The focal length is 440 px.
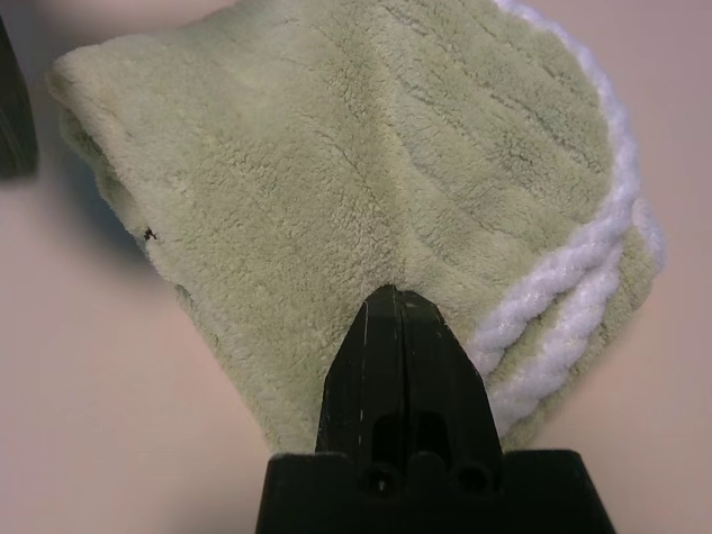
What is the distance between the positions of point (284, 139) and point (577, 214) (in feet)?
0.319

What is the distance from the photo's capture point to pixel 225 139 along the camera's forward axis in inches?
5.17

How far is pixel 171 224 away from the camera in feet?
0.406

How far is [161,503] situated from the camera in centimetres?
11.7

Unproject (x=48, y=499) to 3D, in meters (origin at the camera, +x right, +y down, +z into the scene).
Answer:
(-0.080, 0.060, 0.113)

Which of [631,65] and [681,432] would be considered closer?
[681,432]

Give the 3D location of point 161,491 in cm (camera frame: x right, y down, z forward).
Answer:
(-5.2, 6.1, 11.8)

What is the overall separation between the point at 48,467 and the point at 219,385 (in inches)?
1.88

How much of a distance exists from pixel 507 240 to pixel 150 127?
0.111m

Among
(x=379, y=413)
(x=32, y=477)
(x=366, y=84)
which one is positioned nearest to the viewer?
(x=379, y=413)

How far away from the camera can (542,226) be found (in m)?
0.143

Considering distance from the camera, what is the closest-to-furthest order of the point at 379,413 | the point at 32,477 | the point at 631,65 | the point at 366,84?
the point at 379,413
the point at 32,477
the point at 366,84
the point at 631,65

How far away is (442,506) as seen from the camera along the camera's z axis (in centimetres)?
5.8

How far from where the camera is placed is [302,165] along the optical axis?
0.456 ft

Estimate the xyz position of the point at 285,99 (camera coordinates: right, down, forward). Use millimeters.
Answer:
(-23, -53, 140)

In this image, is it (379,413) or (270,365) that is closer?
(379,413)

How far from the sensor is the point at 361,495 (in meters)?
0.061

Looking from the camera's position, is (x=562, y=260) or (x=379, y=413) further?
(x=562, y=260)

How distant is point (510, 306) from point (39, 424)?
0.137 metres

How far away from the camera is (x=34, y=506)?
11.2cm

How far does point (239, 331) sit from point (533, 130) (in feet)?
0.386

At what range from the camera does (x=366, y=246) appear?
137 millimetres

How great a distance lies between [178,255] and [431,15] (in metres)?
0.120
